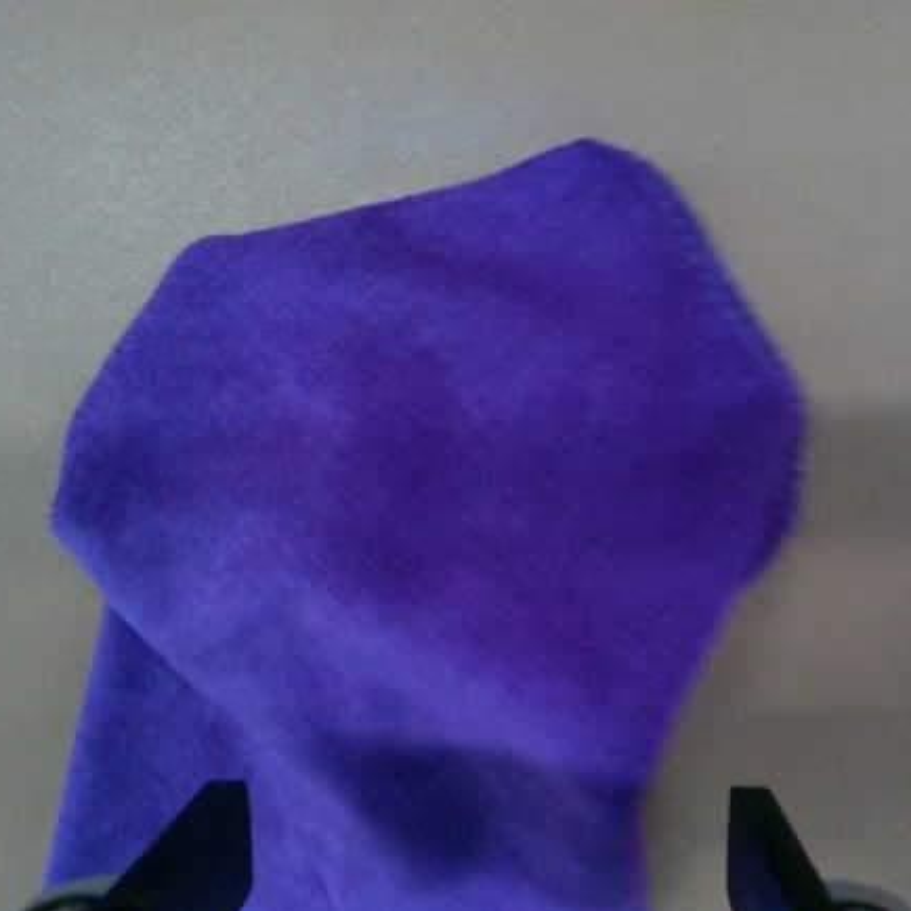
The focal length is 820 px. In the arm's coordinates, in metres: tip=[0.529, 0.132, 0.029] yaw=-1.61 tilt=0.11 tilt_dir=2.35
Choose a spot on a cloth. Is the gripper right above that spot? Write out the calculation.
Cloth: pixel (441, 504)
Going straight down, the gripper lands at: (498, 798)
Offset right in the image ≈ -0.009 m
Offset up in the image ≈ 0.061 m
Image right, in the arm's axes = (cos(yaw), sin(yaw)) = (cos(-1.61), sin(-1.61)) = (-0.039, -0.999)
Image up, in the arm's axes = (-sin(yaw), cos(yaw)) = (0.999, -0.039)
Move = offset right × image right + offset up × image up = -0.009 × (-0.039, -0.999) + 0.061 × (0.999, -0.039) = (0.061, 0.007) m
Target = tip + move = (0.529, 0.132) + (0.061, 0.007) = (0.590, 0.139) m
Length of the move = √(0.061² + 0.007²) = 0.061 m
Lined up (within 0.02 m)? 0.061 ≥ 0.02, so no
